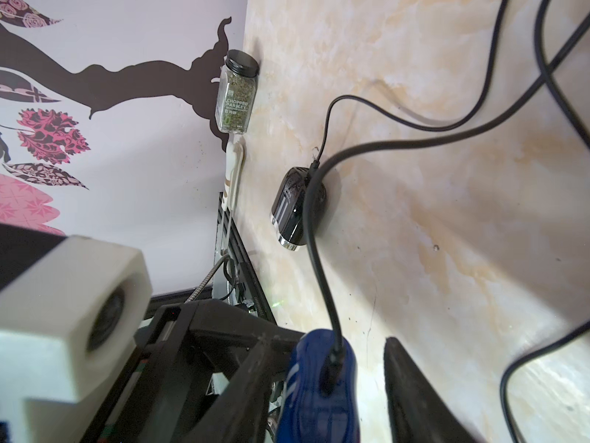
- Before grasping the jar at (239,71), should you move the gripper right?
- nope
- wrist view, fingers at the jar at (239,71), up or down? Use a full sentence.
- To face the jar at (239,71) head-on, the arm should shift in its camera frame up.
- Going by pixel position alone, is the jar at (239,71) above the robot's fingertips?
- Yep.
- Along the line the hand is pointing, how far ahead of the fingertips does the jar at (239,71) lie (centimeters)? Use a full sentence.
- Counting only the direction the gripper points, the jar at (239,71) is ahead of the jaw tips by 32.2 centimeters.
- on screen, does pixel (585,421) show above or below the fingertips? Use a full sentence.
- Pixel (585,421) appears below the fingertips in the picture.
